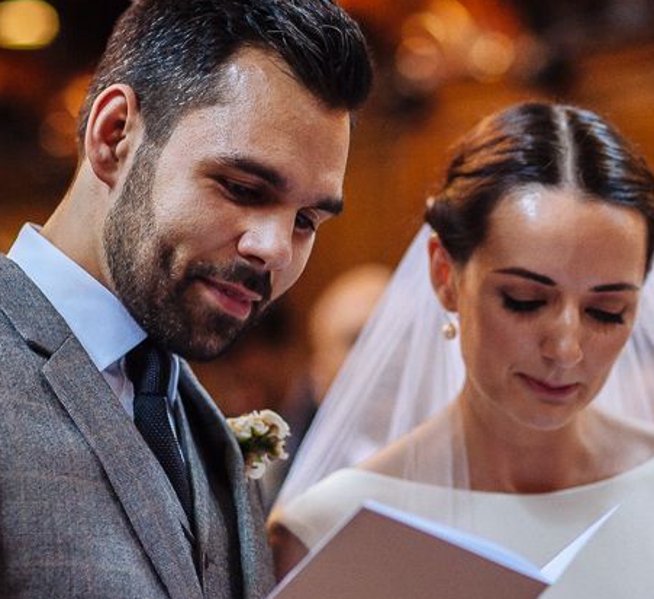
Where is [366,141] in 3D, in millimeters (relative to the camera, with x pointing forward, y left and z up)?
(6857, -174, 702)

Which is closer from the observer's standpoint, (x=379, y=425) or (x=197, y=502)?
(x=197, y=502)

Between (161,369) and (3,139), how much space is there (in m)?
6.65

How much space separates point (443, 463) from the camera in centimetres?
254

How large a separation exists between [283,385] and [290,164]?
14.6 ft

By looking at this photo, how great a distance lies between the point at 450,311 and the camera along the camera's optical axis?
8.34ft

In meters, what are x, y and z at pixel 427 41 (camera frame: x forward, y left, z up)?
(6.69, -0.43, 1.12)

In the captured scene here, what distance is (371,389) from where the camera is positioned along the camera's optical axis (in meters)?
2.82

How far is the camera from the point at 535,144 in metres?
2.44

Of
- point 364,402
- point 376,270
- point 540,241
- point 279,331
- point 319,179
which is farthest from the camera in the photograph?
point 279,331

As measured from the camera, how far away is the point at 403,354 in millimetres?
2812

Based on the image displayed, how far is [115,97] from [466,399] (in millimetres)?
948

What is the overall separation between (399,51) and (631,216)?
179 inches

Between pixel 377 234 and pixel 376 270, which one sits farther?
pixel 377 234

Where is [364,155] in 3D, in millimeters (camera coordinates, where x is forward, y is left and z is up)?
(6883, -168, 640)

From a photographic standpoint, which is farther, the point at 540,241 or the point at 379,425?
the point at 379,425

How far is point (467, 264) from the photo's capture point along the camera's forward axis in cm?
245

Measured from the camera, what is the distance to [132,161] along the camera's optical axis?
71.2 inches

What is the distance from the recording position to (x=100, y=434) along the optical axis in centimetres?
176

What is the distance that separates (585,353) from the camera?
7.55 ft

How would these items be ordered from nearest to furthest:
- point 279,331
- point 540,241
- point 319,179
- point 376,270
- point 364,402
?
point 319,179 < point 540,241 < point 364,402 < point 376,270 < point 279,331

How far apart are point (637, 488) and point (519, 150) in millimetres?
596

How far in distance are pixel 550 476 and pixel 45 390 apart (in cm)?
106
